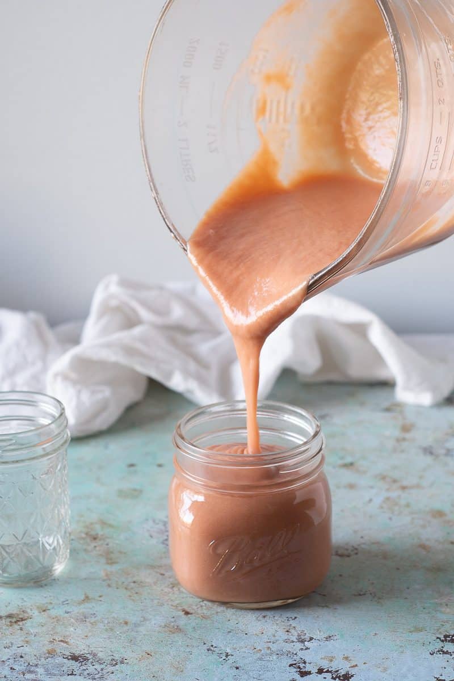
Point column 208, row 15 — depth? Use a full sentence. The camera sees point column 208, row 15 at a depth of 81.5 cm.
depth from camera for the jar rim @ column 241, row 410
Use a full sentence. The distance between the camera and the jar rim @ column 241, row 410 comes out to 83.8 cm.
Compute the depth of the glass mason jar @ column 250, row 506 in camera coordinates. Use a full sentence. The camera is separated from the glass mason jar @ column 250, row 506 by 75.4 cm.
Tell me how far it is between the jar rim @ column 241, row 410 and the glass mason jar @ column 250, row 506. Use a full sentence. Going straight from the jar rim @ column 241, row 410 to the glass mason jar @ column 250, row 506 covers 9.8 cm.
What's the depth of point column 297, row 468 in this frame? Use a full sentence. In camera coordinates, point column 297, row 468 has a depth of 76.2 cm.
How far into the scene is point column 374, row 528, counting from the camera? Use a full sentence. Point column 374, row 528 lies at roughly 84.7 cm from the camera.
What's the range from the camera to point column 312, row 466? Use a full sentence. In camera coordinates, point column 312, row 466 has a depth of 77.4 cm.
What's the 3D distance point column 208, row 15 to point column 297, row 468? Use a full sentence. A straight line from point column 208, row 15 to point column 297, row 468 would be 27.7 cm long.
